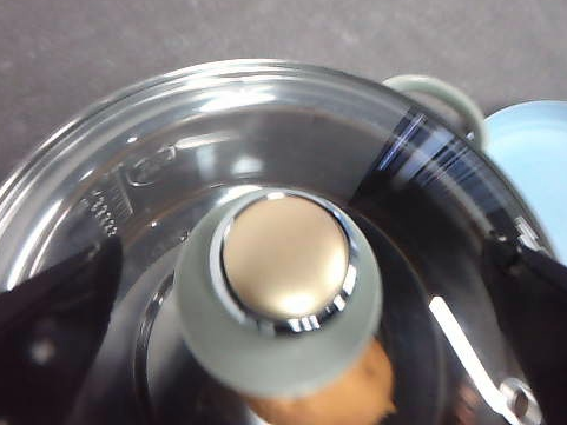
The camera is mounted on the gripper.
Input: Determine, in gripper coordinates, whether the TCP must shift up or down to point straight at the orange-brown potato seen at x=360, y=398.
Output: down
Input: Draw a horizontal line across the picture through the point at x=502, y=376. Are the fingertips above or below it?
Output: above
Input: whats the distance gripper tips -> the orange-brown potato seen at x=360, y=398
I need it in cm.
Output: 14.1 cm
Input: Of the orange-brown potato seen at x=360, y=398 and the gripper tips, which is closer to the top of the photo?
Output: the gripper tips
